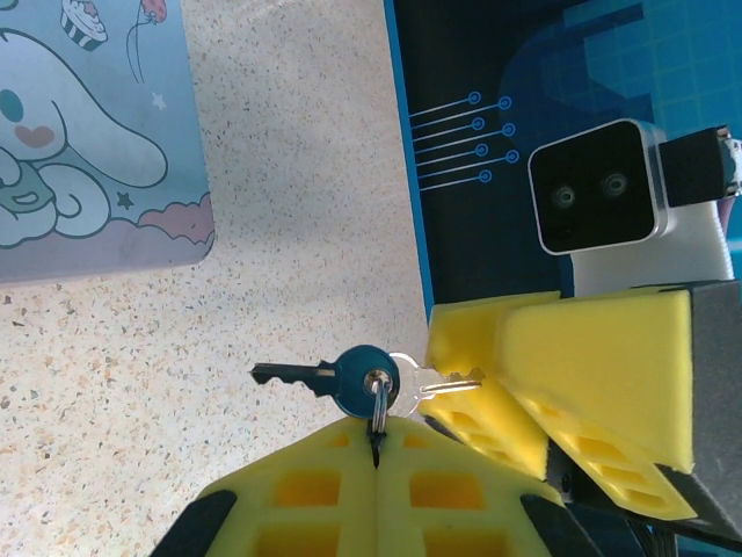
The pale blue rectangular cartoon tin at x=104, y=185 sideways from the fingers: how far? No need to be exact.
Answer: 3 inches to the left
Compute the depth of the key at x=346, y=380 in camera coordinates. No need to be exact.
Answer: roughly 3 inches
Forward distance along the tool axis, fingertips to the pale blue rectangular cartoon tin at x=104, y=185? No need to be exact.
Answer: roughly 3 inches
